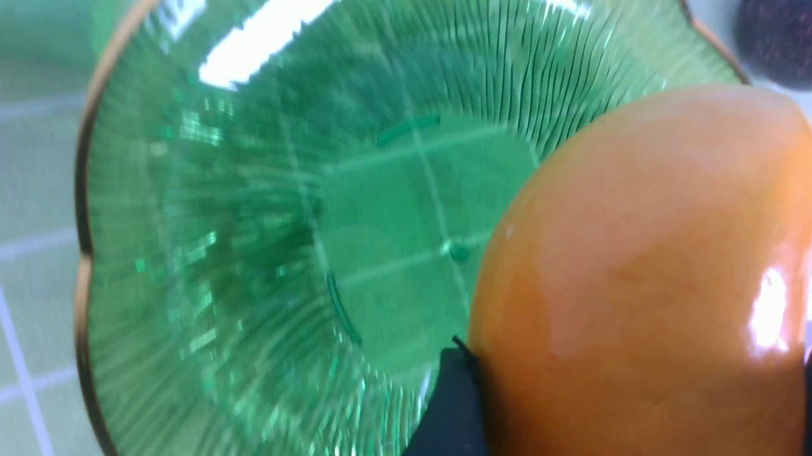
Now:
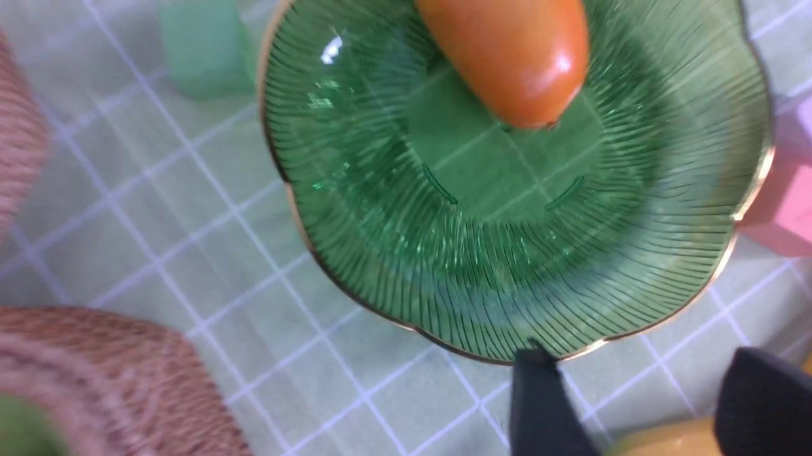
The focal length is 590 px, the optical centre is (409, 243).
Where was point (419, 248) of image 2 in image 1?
[278, 408]
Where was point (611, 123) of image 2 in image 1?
hidden
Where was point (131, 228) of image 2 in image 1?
out of view
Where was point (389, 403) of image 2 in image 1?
out of view
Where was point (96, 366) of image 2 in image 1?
out of view
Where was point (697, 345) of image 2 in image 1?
out of view
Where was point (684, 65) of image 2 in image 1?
hidden
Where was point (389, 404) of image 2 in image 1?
out of view
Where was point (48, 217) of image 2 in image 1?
out of view
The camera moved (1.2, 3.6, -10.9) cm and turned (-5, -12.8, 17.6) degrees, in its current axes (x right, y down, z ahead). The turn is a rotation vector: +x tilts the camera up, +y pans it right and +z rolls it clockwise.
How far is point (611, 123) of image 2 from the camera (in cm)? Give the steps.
Same point in image 1: hidden, so can't triangulate
Depth by eye: about 33.4 cm
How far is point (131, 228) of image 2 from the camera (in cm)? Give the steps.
Same point in image 1: out of view, so can't triangulate
Depth by eye: about 31.0 cm
